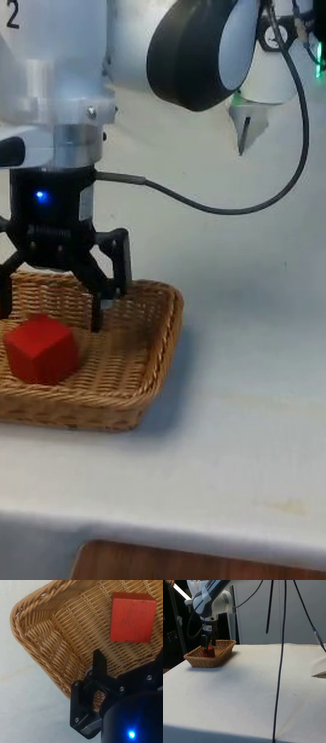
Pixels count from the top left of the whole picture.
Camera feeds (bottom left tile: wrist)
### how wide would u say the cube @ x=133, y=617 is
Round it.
Approximately 2 in.

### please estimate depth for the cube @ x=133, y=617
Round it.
Estimated at 10 in.

